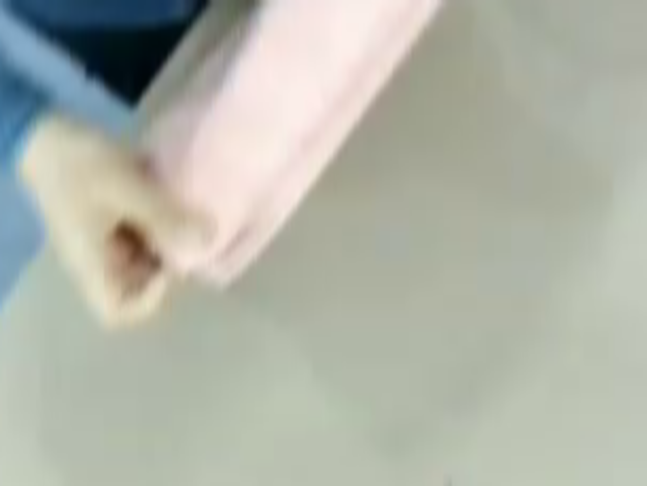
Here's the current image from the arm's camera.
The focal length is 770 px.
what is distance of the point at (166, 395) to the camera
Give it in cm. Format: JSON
{"answer_cm": 67.2}

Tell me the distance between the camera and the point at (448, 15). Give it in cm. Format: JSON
{"answer_cm": 69.3}

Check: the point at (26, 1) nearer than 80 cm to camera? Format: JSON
{"answer": true}

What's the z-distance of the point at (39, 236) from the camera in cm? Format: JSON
{"answer_cm": 163.8}

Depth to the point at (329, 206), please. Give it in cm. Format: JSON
{"answer_cm": 68.1}

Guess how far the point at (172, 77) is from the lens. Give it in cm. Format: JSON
{"answer_cm": 71.4}

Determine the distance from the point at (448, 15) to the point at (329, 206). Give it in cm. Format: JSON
{"answer_cm": 21.2}

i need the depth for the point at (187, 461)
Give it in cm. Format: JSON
{"answer_cm": 66.2}

